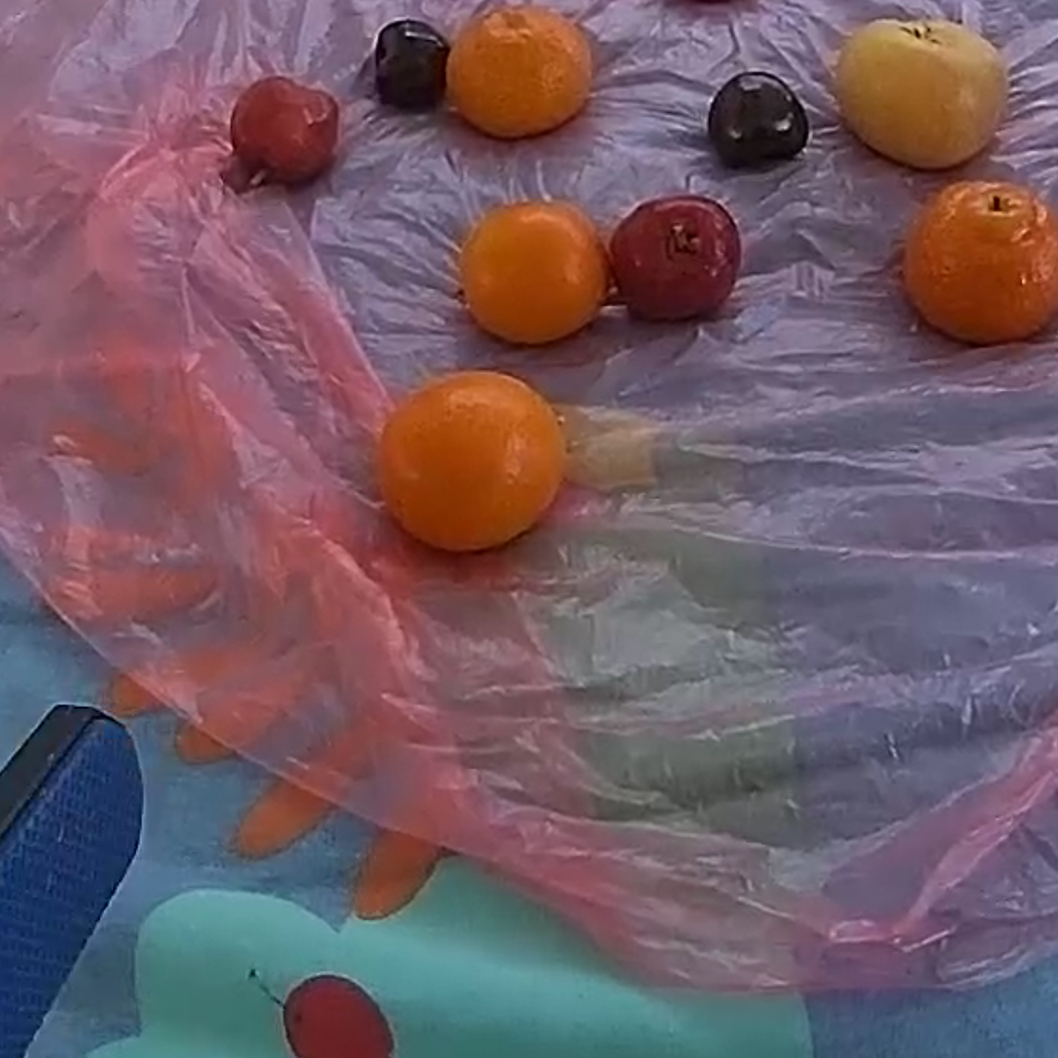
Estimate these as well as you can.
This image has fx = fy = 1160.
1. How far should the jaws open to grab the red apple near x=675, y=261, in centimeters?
3.4 cm.
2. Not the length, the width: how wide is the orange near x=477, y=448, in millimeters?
41 mm.
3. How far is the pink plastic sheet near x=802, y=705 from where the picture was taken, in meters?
0.226 m.
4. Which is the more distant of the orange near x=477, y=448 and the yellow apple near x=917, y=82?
The yellow apple.
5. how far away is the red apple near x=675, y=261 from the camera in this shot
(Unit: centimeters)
29.2 cm.
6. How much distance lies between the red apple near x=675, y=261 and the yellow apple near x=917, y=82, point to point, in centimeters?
10.2 cm.
